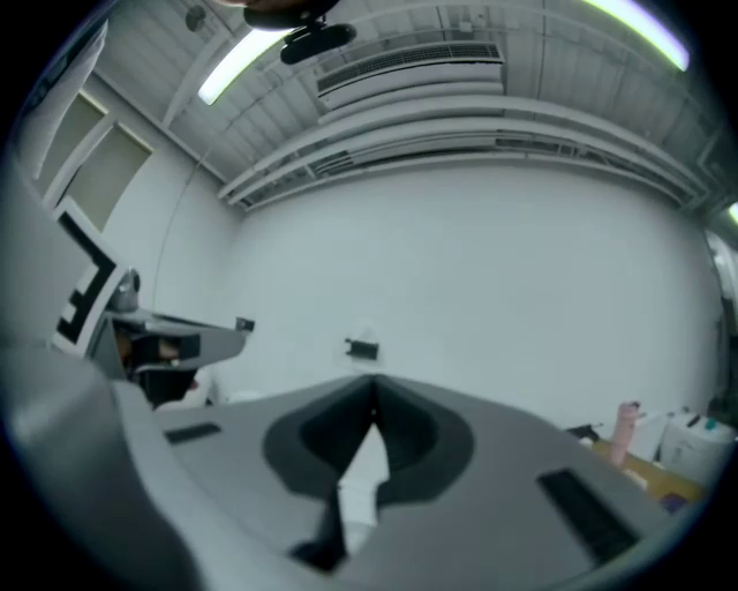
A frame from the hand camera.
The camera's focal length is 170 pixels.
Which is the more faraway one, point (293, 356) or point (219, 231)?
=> point (219, 231)
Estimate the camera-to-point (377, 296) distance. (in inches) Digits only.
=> 40.6
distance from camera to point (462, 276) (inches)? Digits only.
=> 35.2
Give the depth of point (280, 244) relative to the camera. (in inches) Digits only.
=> 61.3
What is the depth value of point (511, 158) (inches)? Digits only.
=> 39.5
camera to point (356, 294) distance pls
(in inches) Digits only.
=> 42.6
